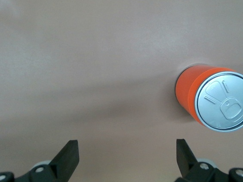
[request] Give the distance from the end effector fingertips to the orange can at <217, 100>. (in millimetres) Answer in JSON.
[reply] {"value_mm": 347}
